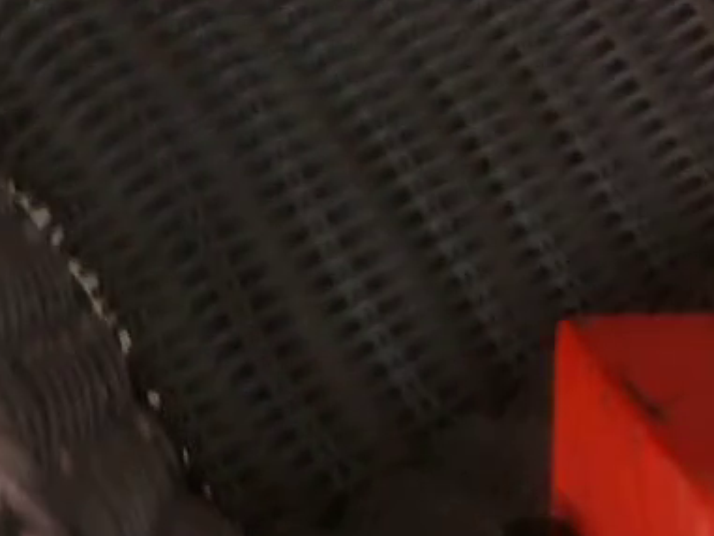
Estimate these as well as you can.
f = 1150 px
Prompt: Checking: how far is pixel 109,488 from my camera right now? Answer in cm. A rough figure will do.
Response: 20 cm

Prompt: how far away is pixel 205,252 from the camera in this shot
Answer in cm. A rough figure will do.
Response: 24 cm

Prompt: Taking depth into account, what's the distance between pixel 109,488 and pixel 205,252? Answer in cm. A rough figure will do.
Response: 6 cm

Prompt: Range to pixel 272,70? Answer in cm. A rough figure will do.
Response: 25 cm

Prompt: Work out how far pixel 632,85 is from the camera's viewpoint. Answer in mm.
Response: 275 mm

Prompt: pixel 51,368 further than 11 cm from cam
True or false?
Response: true

